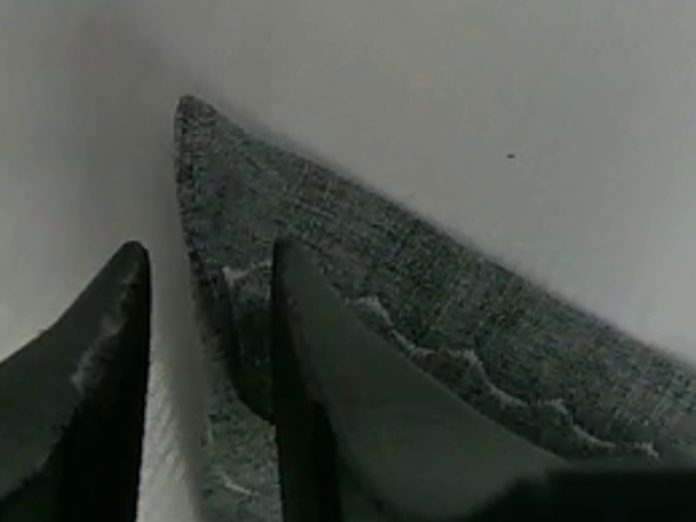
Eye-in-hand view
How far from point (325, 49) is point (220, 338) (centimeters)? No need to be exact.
5
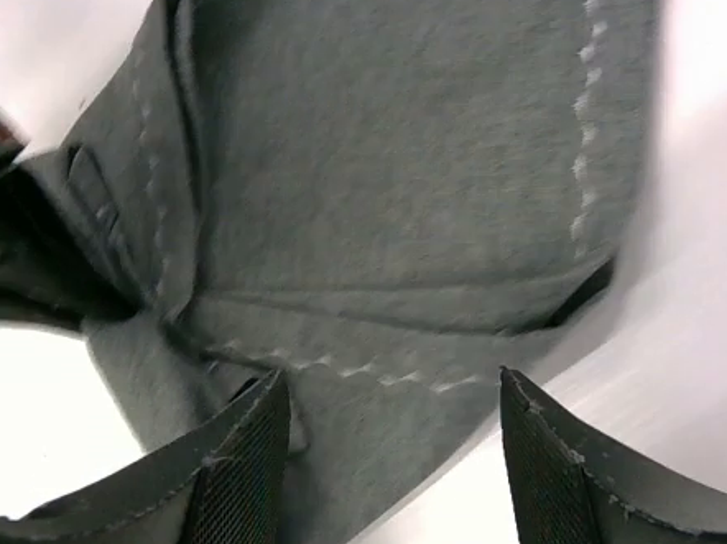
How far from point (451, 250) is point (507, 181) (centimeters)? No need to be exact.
3
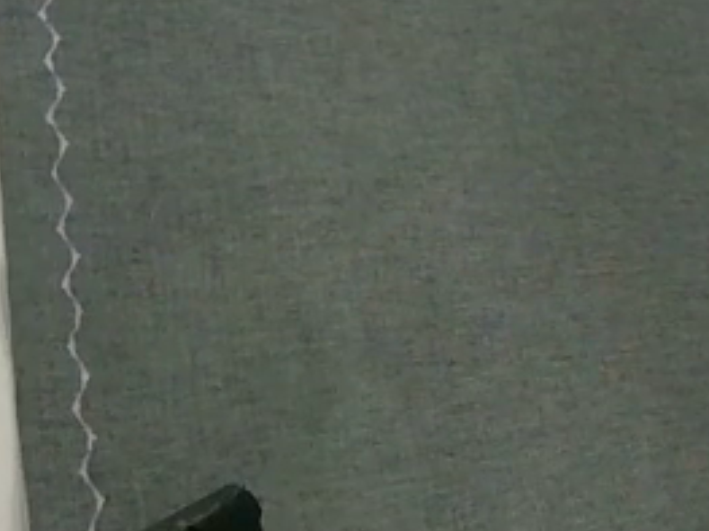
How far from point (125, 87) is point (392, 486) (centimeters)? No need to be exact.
18
